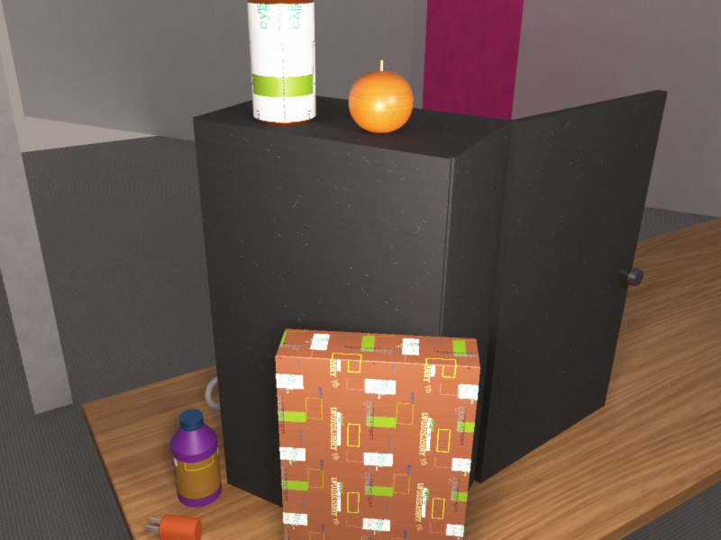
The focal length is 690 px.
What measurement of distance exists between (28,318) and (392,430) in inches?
64.82

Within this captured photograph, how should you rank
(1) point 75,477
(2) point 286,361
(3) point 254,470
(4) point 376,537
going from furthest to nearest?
(1) point 75,477, (3) point 254,470, (4) point 376,537, (2) point 286,361

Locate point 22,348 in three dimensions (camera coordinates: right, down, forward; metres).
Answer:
(-0.989, 0.230, 2.014)

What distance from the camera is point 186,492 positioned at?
90.0 centimetres

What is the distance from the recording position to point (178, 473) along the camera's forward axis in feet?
2.924

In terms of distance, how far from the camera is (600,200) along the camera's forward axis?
88.8 cm

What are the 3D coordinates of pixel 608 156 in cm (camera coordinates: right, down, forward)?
(31.1, -14.3, 86.3)

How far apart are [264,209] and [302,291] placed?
0.097m

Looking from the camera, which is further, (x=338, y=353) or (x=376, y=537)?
(x=376, y=537)

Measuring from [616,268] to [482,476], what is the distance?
347 mm

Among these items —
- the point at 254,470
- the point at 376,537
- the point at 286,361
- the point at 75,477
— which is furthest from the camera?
the point at 75,477

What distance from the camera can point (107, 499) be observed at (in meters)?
1.799

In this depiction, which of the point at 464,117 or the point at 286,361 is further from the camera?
the point at 464,117

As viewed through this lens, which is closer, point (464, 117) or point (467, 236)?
point (467, 236)

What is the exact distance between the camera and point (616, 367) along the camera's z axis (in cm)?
121.9

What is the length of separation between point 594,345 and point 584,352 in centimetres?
2.4

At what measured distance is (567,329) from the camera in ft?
3.121

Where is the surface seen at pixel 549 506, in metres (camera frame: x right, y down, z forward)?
(0.251, 0.315, 0.918)

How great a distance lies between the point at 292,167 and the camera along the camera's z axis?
27.28 inches

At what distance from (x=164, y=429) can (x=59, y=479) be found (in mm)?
1017

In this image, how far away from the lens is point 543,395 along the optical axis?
0.975m

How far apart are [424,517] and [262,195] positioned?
14.85 inches

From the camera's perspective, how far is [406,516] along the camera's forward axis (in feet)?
2.365
